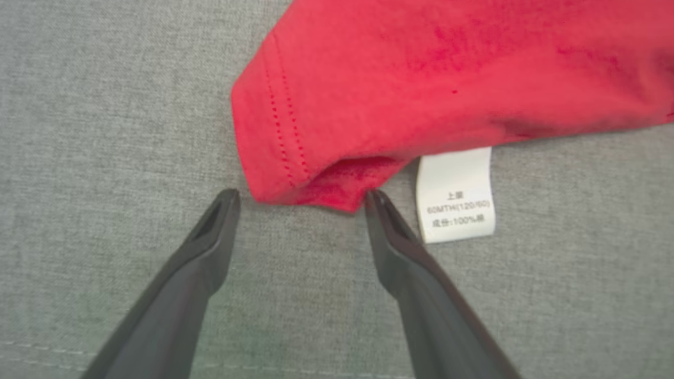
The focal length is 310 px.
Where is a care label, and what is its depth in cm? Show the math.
Position in the image: (455, 195)
Edge pixels: (452, 152), (457, 239)
Apparent span = √((457 - 452)² + (239 - 152)²) = 87 px
True span ≈ 3.0 cm
Distance = focal length × true span / apparent span = 310 × 3.0 / 87 = 10.7 cm
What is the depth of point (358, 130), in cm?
10.2
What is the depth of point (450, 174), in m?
0.108
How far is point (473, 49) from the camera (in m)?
0.113
